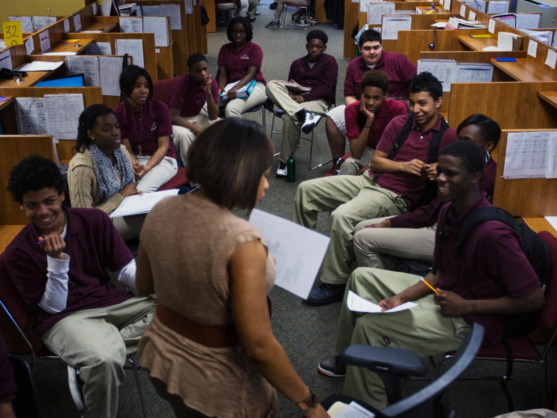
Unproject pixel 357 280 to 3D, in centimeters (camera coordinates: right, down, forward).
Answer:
(32, 29, 248)

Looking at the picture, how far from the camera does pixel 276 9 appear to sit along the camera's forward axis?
442 inches

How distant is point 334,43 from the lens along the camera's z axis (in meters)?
9.40

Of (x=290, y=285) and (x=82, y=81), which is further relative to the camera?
(x=82, y=81)

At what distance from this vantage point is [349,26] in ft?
27.7

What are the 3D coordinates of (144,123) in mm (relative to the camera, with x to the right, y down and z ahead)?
(-797, -506, 3614)

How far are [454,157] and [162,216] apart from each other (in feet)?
4.17

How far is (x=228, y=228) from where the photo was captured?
1.23 meters

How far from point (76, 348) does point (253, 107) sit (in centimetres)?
322

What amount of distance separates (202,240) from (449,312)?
122cm

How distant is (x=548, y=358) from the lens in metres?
2.73

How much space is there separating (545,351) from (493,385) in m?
0.46

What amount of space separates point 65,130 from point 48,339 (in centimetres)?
164

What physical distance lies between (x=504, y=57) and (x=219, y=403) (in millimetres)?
3871

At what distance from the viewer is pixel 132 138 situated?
3.62 m

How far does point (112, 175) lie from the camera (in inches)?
116

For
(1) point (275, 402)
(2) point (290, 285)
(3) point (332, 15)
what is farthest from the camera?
(3) point (332, 15)

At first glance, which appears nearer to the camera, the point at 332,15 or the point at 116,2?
the point at 116,2

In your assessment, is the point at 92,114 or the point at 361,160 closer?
the point at 92,114

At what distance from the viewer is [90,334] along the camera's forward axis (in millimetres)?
2098

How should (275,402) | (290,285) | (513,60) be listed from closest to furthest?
(275,402) < (290,285) < (513,60)

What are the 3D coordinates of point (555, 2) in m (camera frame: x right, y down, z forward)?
(3.64, -2.71, 8.18)

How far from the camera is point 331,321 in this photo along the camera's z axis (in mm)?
3023
